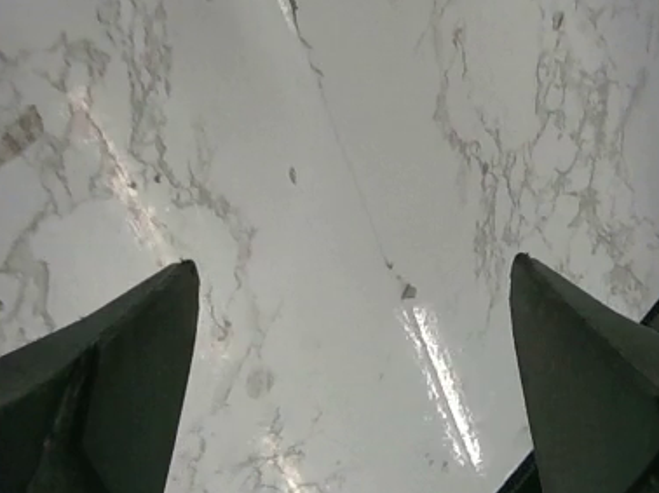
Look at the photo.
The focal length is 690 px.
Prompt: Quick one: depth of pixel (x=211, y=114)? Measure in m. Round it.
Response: About 0.25 metres.

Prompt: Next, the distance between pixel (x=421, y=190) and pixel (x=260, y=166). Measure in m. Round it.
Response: ~0.09 metres

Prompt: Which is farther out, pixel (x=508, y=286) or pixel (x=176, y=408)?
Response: Pixel (x=508, y=286) is more distant.

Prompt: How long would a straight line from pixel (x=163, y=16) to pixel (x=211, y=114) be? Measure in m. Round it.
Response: The distance is about 0.04 metres.

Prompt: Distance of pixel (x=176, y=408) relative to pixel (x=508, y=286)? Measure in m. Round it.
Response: ~0.27 metres

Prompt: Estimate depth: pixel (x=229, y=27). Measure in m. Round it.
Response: 0.25 metres from the camera.

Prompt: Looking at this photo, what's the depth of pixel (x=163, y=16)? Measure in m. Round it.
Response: Roughly 0.23 metres from the viewpoint.

